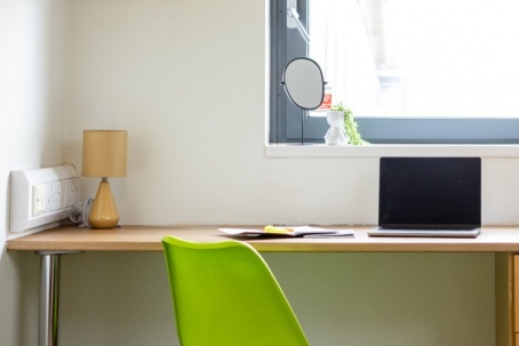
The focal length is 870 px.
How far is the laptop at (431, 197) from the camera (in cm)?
279.9
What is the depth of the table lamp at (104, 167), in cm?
277.3
